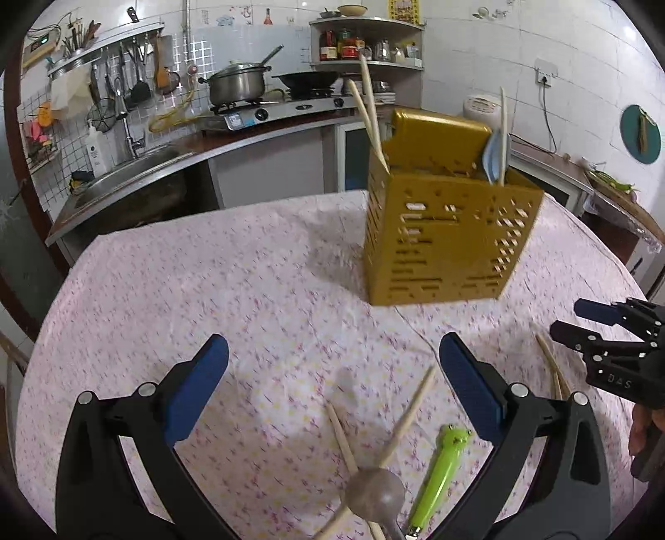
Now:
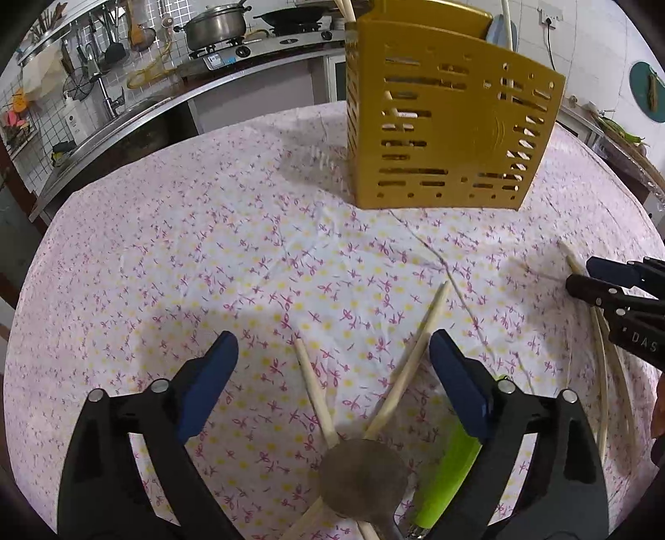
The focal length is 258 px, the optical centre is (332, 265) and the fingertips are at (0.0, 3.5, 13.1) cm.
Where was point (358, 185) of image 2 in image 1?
[372, 288]
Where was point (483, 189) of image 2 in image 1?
[469, 288]
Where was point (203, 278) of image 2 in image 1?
[253, 355]
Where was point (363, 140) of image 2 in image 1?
[381, 260]
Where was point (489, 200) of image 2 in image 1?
[474, 294]
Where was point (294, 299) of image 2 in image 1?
[326, 376]
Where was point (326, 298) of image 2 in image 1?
[349, 375]
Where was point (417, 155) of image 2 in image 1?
[419, 269]
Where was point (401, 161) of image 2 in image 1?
[407, 274]
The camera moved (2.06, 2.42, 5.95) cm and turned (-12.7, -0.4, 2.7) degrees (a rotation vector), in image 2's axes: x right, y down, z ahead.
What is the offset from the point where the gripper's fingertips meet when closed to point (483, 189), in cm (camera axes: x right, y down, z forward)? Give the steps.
Match in image 1: (469, 288)
Lens distortion: too large to triangulate
Depth by eye ≈ 16.7 cm
Right of the camera ≈ 11.6 cm
Down from the camera ≈ -5.8 cm
From the fingertips = (right, down, depth) − fingertips = (11.6, -5.8, 16.7) − (0.0, 3.5, 13.1) = (11.6, -9.3, 3.6) cm
Would the fingertips close on that exact spot? no
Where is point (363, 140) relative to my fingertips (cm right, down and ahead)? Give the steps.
Match in image 1: (381, 260)
Lens distortion: too large to triangulate
Depth by eye ≈ 14.0 cm
Right of the camera ≈ 1.8 cm
Down from the camera ≈ -7.4 cm
From the fingertips = (right, down, depth) − fingertips = (1.8, -7.4, 14.0) − (0.0, 3.5, 13.1) = (1.8, -10.9, 0.9) cm
Would the fingertips close on that exact spot? no
